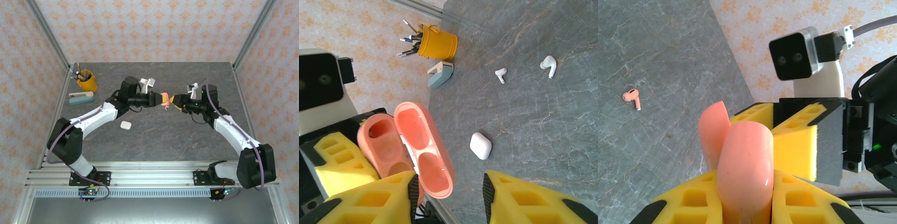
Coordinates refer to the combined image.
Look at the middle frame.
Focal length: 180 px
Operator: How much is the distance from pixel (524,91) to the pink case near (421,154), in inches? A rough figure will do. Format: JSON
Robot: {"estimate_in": 10}
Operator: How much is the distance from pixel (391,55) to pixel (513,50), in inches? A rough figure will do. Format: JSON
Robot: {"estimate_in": 22}
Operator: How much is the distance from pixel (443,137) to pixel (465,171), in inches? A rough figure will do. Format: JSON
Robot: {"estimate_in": 6}
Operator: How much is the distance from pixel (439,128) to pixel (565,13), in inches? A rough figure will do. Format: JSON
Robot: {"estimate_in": 18}
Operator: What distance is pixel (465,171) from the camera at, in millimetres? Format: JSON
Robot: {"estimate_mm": 449}
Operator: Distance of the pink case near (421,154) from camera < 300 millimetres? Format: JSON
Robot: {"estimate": true}
